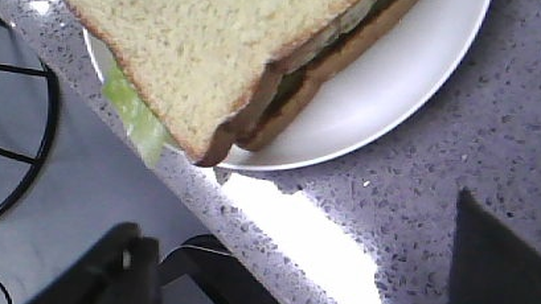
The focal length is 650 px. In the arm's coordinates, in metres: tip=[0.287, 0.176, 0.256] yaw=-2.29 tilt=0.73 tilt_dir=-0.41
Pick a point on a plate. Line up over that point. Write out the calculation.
Plate: pixel (402, 70)
Where the gripper would land: (402, 290)
Error right in the picture ≈ 0.008 m
Error up in the picture ≈ 0.082 m
Picture right, in the arm's axes = (cos(yaw), sin(yaw)) = (cos(-2.29), sin(-2.29)) = (-0.659, -0.752)
Picture up, in the arm's axes = (-sin(yaw), cos(yaw)) = (0.752, -0.659)
Move = error right × picture right + error up × picture up = 0.008 × (-0.659, -0.752) + 0.082 × (0.752, -0.659) = (0.056, -0.060) m
Target = tip + move = (0.287, 0.176) + (0.056, -0.060) = (0.343, 0.116) m
Length of the move = √(0.056² + (-0.060)²) = 0.082 m
Lined up before the move (within 0.02 m)? 0.082 ≥ 0.02, so no
